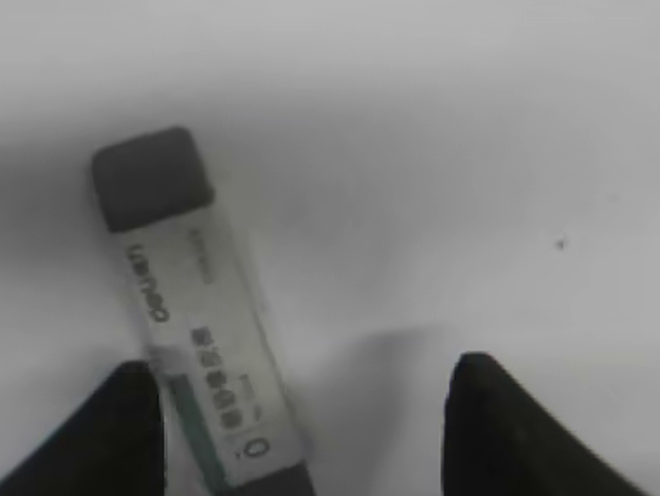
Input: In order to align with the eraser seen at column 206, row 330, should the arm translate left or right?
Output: Left.
